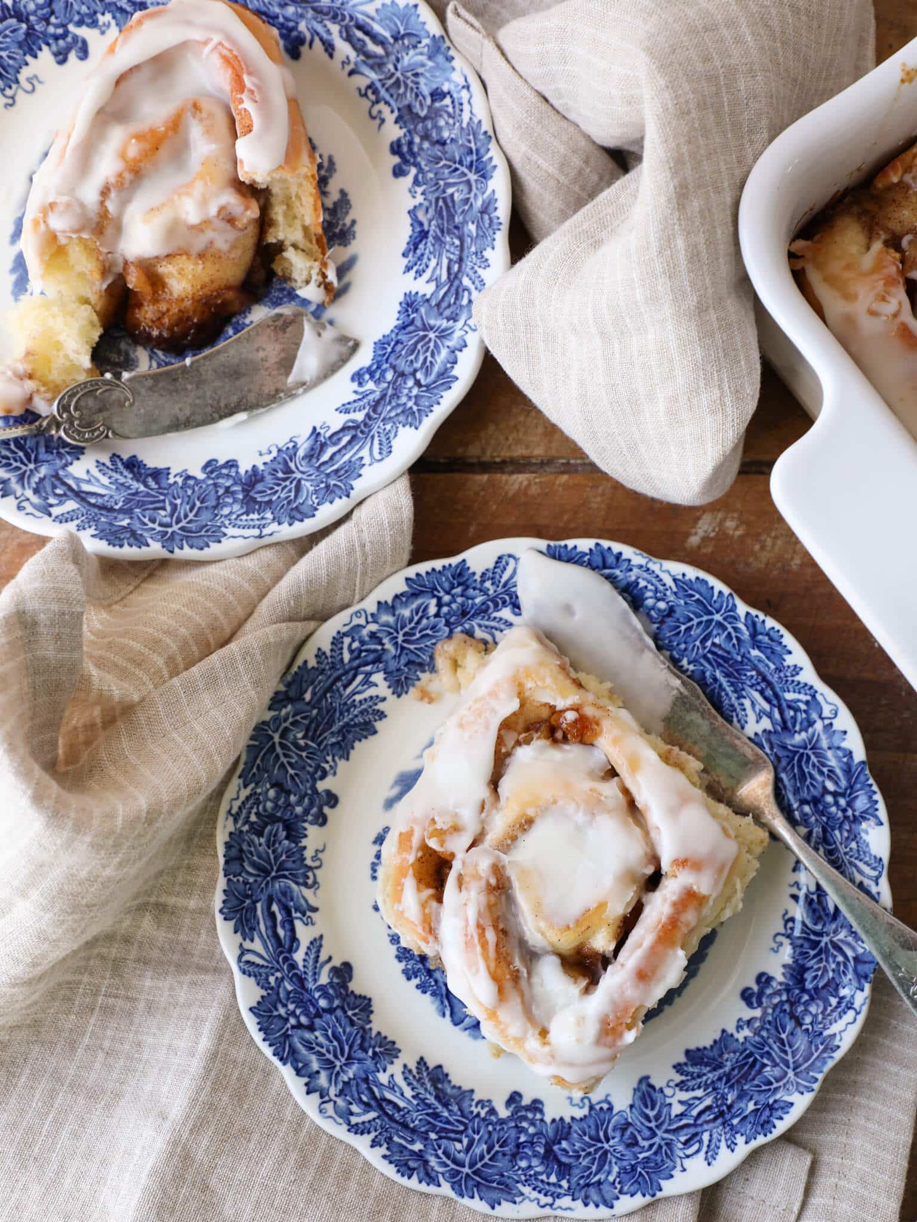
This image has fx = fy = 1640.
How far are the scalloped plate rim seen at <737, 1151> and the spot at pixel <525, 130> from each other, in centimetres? 27.6 centimetres
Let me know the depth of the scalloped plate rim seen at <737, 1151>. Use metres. Maybe 0.426 metres.
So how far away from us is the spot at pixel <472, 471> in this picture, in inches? Roughly 18.5 inches from the viewpoint.
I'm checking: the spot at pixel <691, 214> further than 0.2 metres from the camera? yep
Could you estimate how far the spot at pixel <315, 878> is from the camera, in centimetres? It's 44.9 centimetres away.
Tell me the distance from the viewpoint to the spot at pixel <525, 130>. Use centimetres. It's roughly 44.3 centimetres from the lens.
